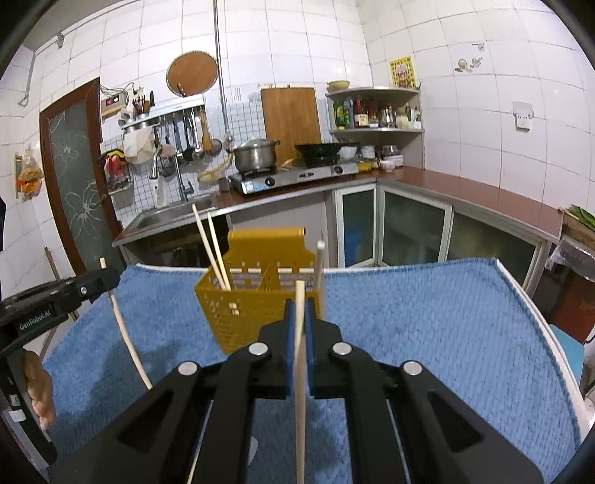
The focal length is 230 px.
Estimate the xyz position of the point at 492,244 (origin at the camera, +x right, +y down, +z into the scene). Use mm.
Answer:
(878, 1, 758)

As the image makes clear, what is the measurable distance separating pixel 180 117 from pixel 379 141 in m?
1.59

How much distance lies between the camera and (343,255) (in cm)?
143.6

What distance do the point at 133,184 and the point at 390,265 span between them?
1.89 m

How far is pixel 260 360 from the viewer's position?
0.07 metres

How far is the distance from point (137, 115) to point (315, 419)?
1.70m

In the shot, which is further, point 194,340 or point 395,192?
point 395,192

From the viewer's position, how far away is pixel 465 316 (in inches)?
11.84

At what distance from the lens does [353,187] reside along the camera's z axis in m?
1.28

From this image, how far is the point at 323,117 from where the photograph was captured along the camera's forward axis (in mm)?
1624

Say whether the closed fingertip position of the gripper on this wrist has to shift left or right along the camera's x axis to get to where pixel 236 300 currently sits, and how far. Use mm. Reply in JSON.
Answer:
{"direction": "left", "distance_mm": 71}

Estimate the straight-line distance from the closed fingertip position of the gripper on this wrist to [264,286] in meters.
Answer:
0.19

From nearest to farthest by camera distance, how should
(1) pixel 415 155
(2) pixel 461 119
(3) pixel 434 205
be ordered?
(3) pixel 434 205 < (2) pixel 461 119 < (1) pixel 415 155

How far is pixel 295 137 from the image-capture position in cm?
157.5

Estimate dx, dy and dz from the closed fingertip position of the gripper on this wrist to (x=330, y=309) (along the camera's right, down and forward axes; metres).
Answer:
(0.054, 0.074, 0.252)

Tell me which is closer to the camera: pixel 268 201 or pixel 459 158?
pixel 268 201

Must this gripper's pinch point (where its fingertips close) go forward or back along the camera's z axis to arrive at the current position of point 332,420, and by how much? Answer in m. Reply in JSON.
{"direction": "forward", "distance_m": 0.074}

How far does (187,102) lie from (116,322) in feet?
4.53

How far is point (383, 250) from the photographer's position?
1.49 meters

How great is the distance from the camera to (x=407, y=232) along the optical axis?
1248 mm

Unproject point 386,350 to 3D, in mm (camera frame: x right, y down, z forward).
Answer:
(125, 151, 284)

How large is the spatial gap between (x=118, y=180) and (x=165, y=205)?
1.257ft

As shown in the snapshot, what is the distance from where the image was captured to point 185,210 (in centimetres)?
111.7

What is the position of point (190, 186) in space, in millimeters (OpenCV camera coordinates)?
(-675, -361, 1290)

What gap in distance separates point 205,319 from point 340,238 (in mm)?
1100

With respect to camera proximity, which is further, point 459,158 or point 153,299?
point 459,158

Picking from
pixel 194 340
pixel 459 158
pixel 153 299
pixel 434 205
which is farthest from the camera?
pixel 459 158
